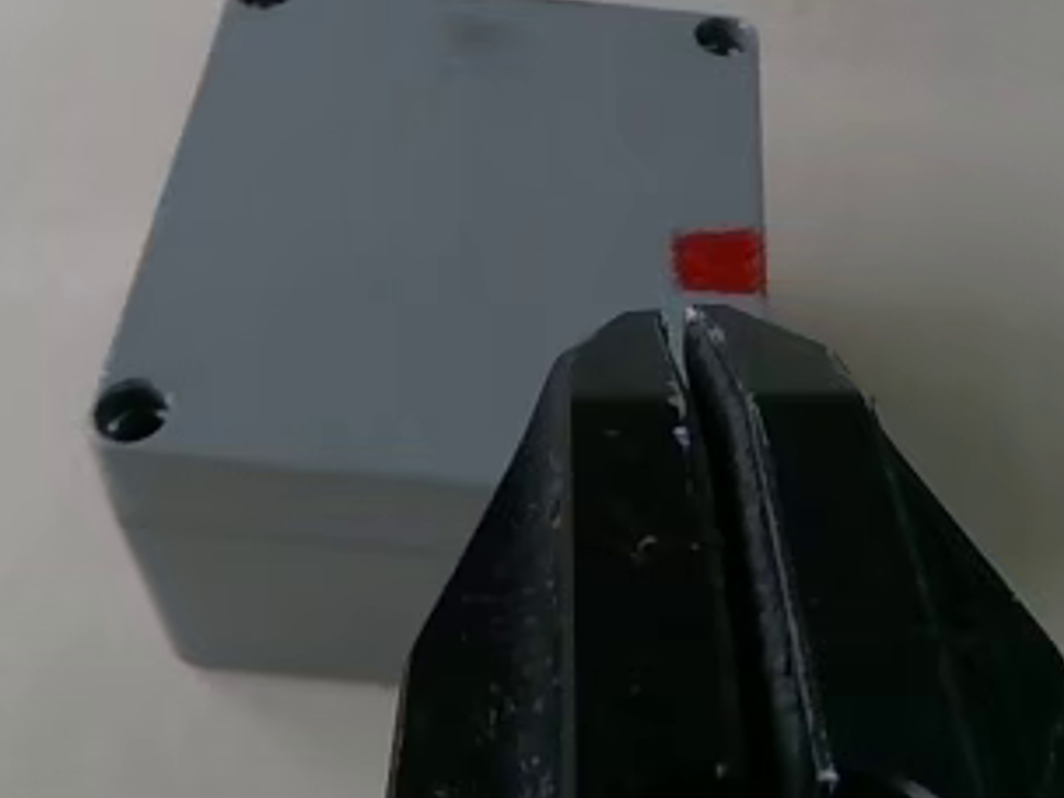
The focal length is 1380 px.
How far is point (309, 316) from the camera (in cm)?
15.0
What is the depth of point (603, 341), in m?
0.09
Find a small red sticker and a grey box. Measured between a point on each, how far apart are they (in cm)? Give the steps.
Small red sticker: pixel (722, 264), depth ≈ 15.9 cm
Grey box: pixel (432, 180), depth ≈ 16.4 cm
Difference in the image plane ≈ 3.5 cm
Depth difference = 16.4 − 15.9 = 0.5 cm
Straight-line distance = √(difference in the image plane² + depth difference²) = √(3.5² + 0.5²) = 3.5 cm
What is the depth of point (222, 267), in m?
0.15
